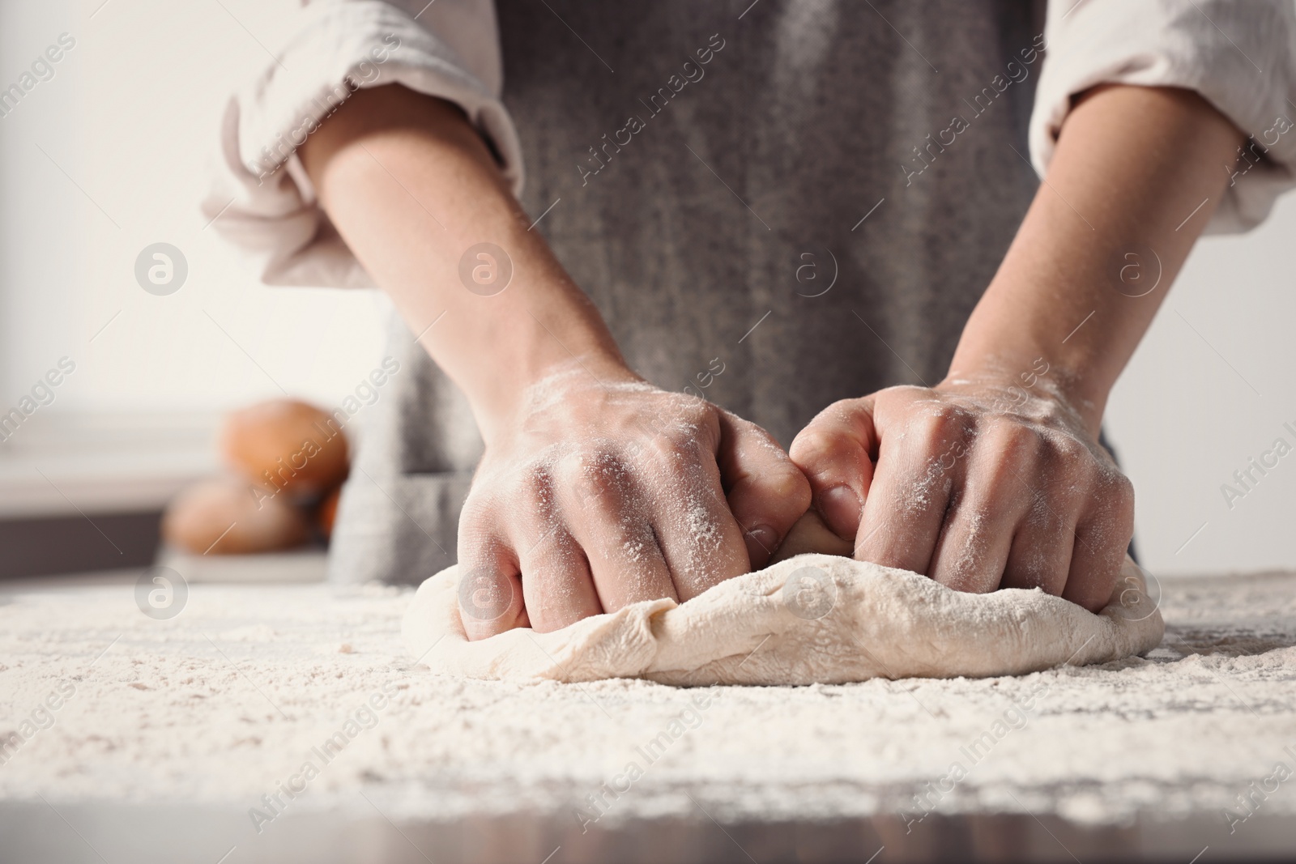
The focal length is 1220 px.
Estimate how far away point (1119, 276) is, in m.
0.431
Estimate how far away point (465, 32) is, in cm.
52.0
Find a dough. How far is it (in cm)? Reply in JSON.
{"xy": [801, 631], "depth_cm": 34.8}
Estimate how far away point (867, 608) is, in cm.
34.4
